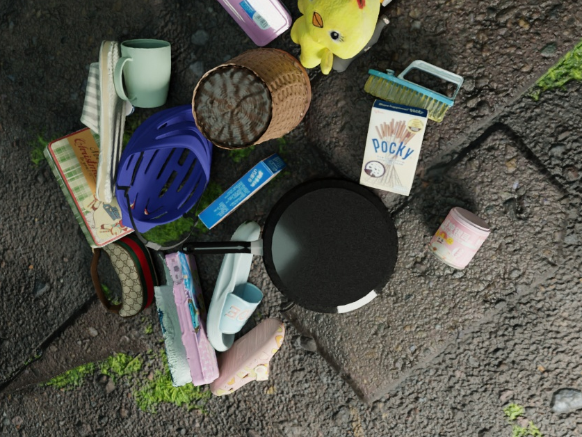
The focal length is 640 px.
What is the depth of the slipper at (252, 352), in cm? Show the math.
Edge pixels: (209, 389), (285, 332)
Actual size across the line of sight ≈ 16.9 cm
Size in pixels = √((285 - 209)² + (389 - 332)²) = 95 px
Depth = focal length × actual size / size in pixels = 640 × 16.9 / 95 = 113.9 cm
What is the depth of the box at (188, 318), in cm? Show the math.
Edge pixels: (169, 253), (198, 385)
Actual size across the line of sight ≈ 23.9 cm
Size in pixels = √((198 - 169)² + (385 - 253)²) = 135 px
Depth = focal length × actual size / size in pixels = 640 × 23.9 / 135 = 113.3 cm
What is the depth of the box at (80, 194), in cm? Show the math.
Edge pixels: (65, 135), (114, 241)
Actual size across the line of sight ≈ 20.9 cm
Size in pixels = √((114 - 65)² + (241 - 135)²) = 117 px
Depth = focal length × actual size / size in pixels = 640 × 20.9 / 117 = 114.3 cm
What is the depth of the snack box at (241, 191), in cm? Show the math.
Edge pixels: (202, 223), (281, 157)
Actual size across the line of sight ≈ 17.3 cm
Size in pixels = √((281 - 202)² + (223 - 157)²) = 103 px
Depth = focal length × actual size / size in pixels = 640 × 17.3 / 103 = 107.5 cm
